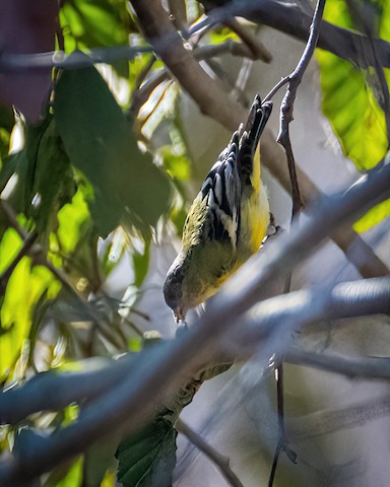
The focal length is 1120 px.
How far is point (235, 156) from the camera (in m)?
0.518
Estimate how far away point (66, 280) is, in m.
0.475
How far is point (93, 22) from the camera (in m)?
0.446
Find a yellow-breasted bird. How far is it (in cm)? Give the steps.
Location: (222, 219)
Edge pixels: (178, 321), (269, 101)
Size in the image = sqrt((269 - 178)^2 + (321 - 101)^2) = 238 px
Real size: about 11.5 cm
Depth = focal length * real size / size in the image = 1120 * 11.5 / 238 = 54.1 cm
